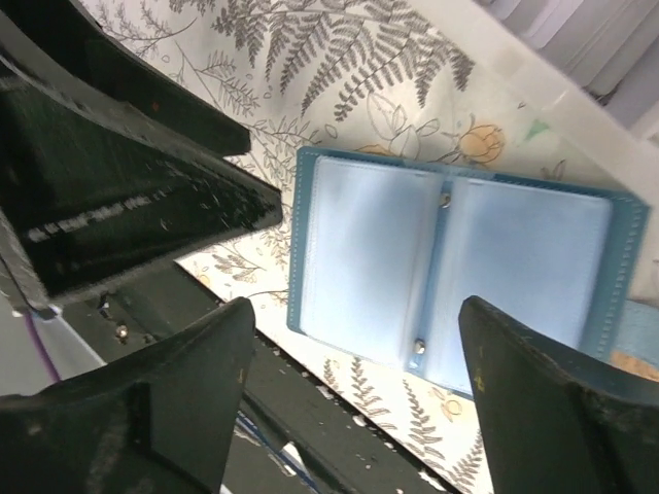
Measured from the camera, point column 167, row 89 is 20.7 centimetres away.
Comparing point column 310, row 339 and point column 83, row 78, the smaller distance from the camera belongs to point column 83, row 78.
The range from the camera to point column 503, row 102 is 18.2 centimetres.
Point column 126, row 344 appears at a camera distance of 34.9 centimetres.
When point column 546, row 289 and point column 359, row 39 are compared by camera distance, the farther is point column 359, row 39.
